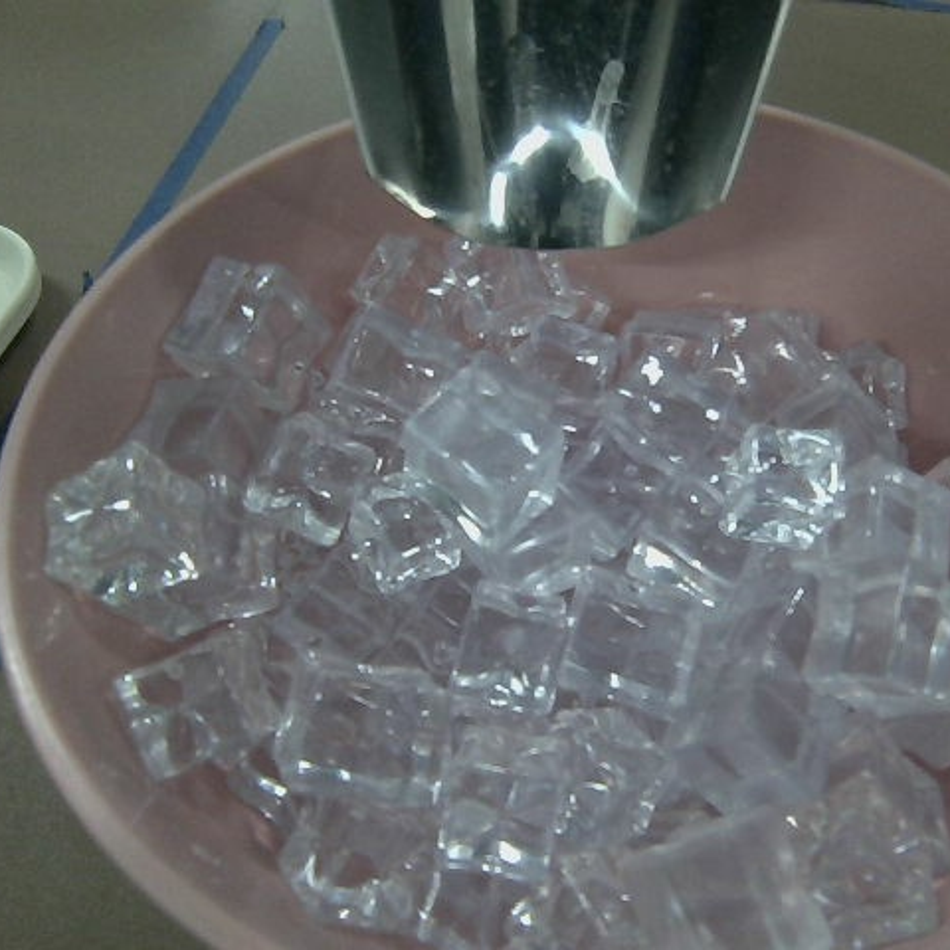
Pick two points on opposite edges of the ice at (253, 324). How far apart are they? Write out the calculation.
Actual size ≈ 2.5 cm
Edge pixels: (231, 374), (280, 268)
Size in pixels = sqrt((280 - 231)^2 + (374 - 268)^2) = 117 px
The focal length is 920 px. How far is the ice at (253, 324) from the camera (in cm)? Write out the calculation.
Distance = focal length * actual size / size in pixels = 920 * 2.5 / 117 = 19.7 cm
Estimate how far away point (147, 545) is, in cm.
16.0
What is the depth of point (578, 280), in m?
0.230
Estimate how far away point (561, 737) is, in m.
0.170
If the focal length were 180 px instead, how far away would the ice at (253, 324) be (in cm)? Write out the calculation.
Distance = focal length * actual size / size in pixels = 180 * 2.5 / 117 = 3.8 cm
